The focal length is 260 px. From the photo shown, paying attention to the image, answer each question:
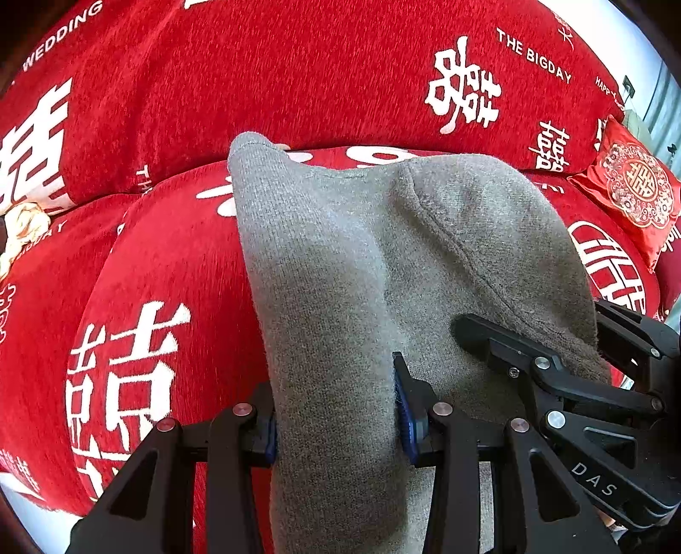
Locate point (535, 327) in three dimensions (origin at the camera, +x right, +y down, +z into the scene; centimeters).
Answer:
(8.7, 1.7, 9.5)

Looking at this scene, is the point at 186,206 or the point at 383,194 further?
the point at 186,206

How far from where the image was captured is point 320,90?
305 millimetres

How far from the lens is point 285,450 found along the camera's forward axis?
0.070 metres

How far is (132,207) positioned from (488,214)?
0.451 metres

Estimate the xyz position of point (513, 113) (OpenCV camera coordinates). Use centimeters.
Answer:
(36.8, -38.0, 38.0)

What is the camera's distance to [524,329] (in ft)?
0.321

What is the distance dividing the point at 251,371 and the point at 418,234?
144mm

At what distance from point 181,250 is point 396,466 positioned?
271 millimetres

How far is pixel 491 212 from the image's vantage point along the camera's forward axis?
0.121 metres

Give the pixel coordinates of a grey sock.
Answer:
[362, 264]

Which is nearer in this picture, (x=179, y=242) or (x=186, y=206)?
(x=179, y=242)

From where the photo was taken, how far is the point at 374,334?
9.6 cm

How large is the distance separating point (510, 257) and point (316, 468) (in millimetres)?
123

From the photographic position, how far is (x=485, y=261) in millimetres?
116

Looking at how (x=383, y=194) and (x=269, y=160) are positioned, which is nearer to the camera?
(x=269, y=160)

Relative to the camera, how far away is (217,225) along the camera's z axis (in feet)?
0.862

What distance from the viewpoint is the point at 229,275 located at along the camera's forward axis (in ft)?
0.720
